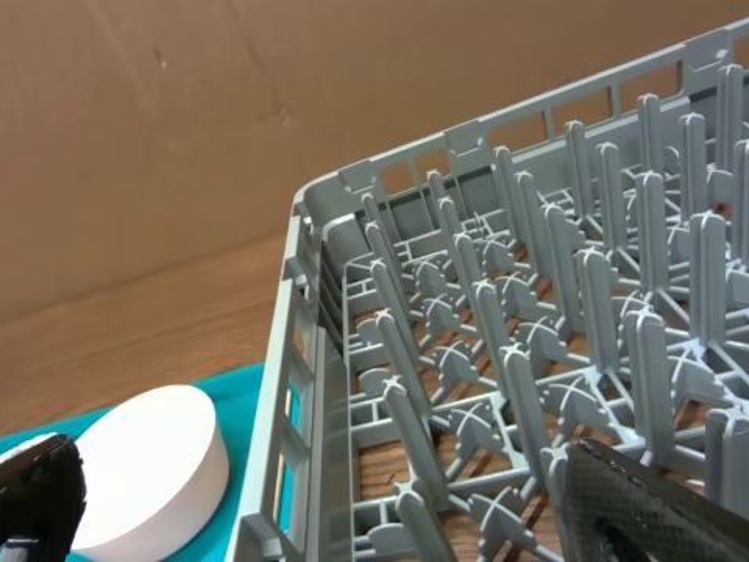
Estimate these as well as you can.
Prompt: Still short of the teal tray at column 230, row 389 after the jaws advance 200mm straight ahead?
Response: yes

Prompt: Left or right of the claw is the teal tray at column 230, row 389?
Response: left

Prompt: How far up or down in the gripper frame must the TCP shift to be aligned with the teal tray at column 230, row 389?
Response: down by 179mm

